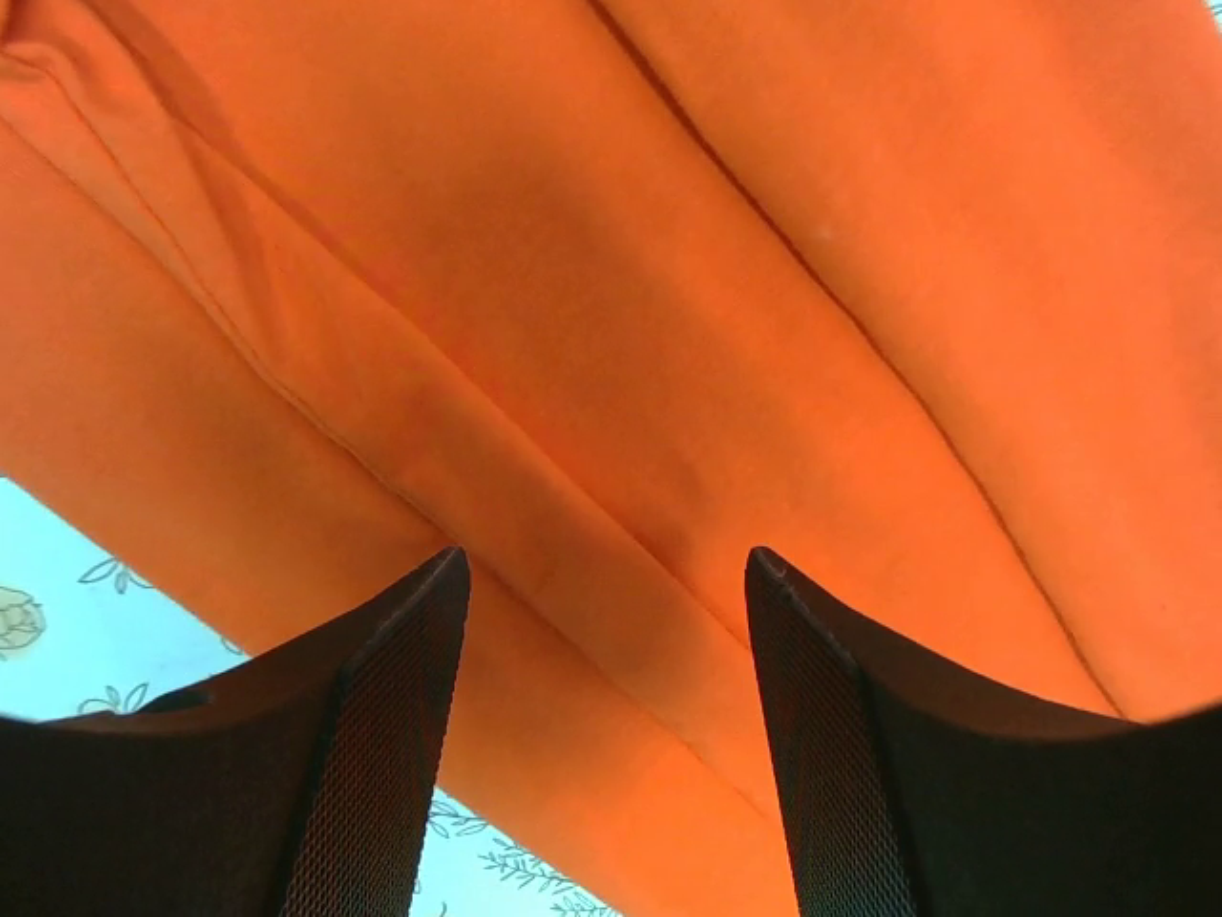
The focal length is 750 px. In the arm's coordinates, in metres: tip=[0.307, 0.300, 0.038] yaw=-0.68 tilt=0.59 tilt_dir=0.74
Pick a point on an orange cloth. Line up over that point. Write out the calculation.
Orange cloth: pixel (617, 295)
Spot straight below the gripper: (599, 536)
Gap right in the picture ≈ 0.004 m
Gap up in the picture ≈ 0.051 m
Picture right, in the arm's axes = (cos(yaw), sin(yaw)) = (cos(-0.68), sin(-0.68)) = (0.778, -0.629)
Picture up, in the arm's axes = (-sin(yaw), cos(yaw)) = (0.629, 0.778)
Move = gap right · picture right + gap up · picture up = 0.004 · (0.778, -0.629) + 0.051 · (0.629, 0.778) = (0.035, 0.037) m
Goal = tip + move = (0.307, 0.300) + (0.035, 0.037) = (0.342, 0.337) m
Distance to move = √(0.035² + 0.037²) = 0.051 m
Lined up to begin with (within 0.02 m)? 0.051 ≥ 0.02, so no
